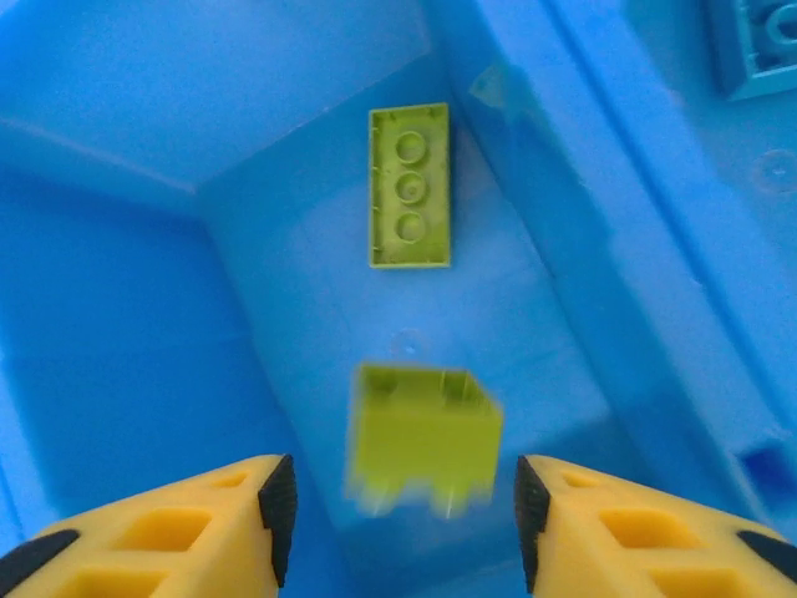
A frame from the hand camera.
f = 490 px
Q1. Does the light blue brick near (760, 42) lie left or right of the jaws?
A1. right

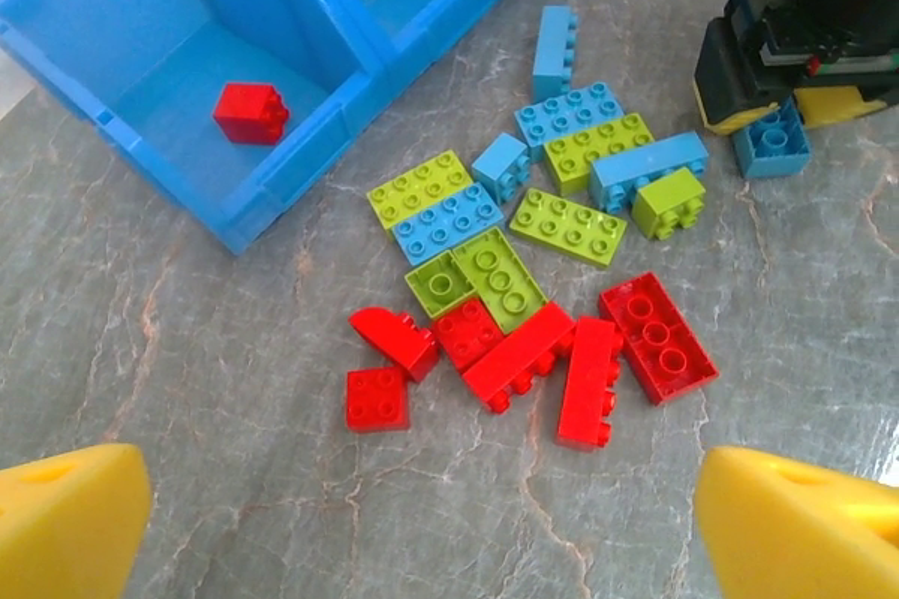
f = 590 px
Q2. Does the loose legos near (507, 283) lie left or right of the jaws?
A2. right

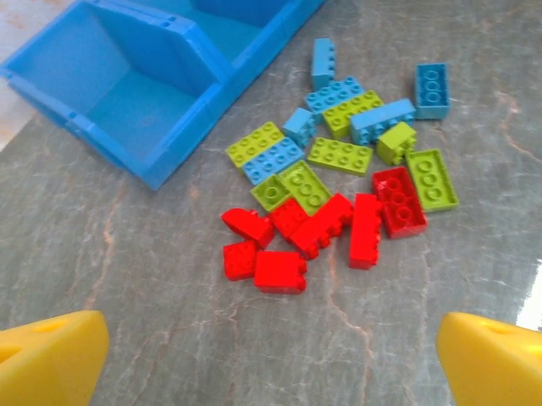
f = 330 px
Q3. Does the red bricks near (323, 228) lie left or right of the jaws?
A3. right

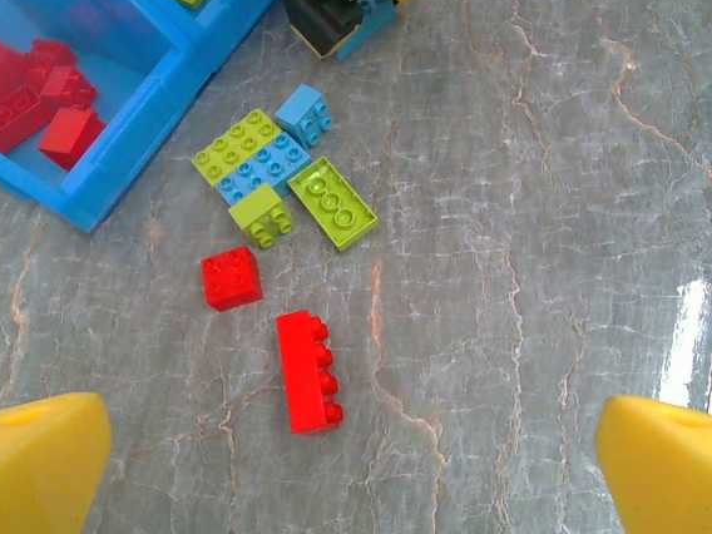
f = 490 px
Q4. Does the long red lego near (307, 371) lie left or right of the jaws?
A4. left

